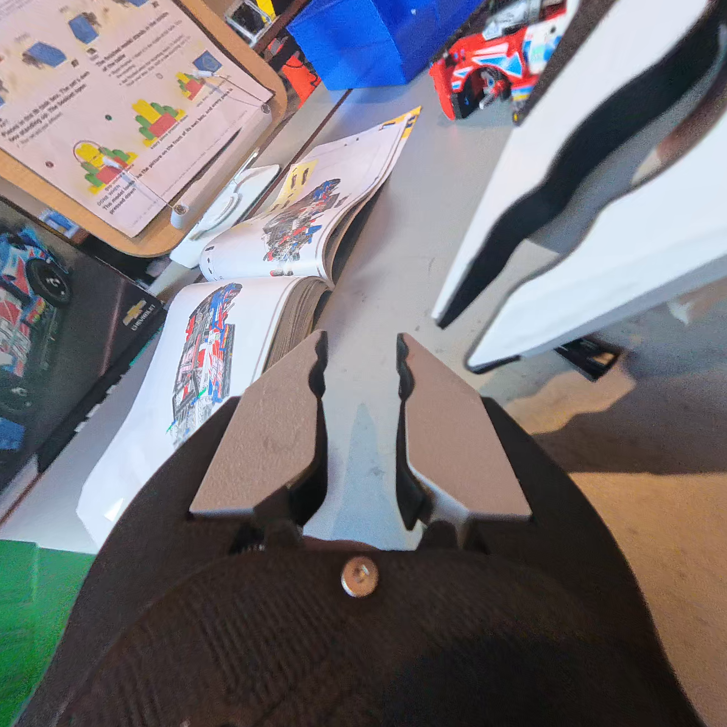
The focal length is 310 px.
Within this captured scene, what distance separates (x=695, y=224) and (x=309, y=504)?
0.100 meters

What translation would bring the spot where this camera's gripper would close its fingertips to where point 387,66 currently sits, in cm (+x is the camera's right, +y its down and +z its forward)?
(3.3, -37.9, 25.2)

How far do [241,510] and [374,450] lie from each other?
117 mm

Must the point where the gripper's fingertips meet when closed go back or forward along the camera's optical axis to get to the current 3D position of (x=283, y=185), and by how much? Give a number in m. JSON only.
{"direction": "forward", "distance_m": 0.295}

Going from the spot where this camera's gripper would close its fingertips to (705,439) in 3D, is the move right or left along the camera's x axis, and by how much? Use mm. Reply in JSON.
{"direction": "right", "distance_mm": 125}

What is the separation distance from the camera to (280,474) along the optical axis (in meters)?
0.070

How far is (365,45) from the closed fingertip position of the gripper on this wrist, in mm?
476

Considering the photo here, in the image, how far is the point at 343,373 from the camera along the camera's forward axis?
0.215 meters

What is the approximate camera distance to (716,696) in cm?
8.6

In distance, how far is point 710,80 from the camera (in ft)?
0.275

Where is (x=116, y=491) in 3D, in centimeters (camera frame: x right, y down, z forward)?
(-21.5, 11.1, 26.6)

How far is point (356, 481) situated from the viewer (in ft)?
0.560

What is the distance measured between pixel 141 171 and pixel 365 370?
39.1 cm

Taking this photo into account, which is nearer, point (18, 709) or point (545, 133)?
point (545, 133)

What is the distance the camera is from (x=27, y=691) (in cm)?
13.8

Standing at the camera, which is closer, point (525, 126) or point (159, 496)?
point (159, 496)

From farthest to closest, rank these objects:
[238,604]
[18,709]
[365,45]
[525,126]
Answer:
1. [365,45]
2. [18,709]
3. [525,126]
4. [238,604]

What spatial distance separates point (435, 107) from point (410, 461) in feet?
1.347

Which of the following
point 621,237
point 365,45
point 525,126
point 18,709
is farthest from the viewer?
point 365,45

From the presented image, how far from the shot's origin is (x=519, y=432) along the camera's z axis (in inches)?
3.21

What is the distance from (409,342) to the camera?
0.122 m

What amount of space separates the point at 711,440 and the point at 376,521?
5.41 inches

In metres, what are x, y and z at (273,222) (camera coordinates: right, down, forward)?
(-0.097, -0.152, 0.330)

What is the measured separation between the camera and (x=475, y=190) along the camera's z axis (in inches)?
9.43

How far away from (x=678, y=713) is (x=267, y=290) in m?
0.262

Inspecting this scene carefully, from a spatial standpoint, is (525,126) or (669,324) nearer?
(525,126)

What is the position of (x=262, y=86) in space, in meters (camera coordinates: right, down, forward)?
(-0.143, -0.391, 0.431)
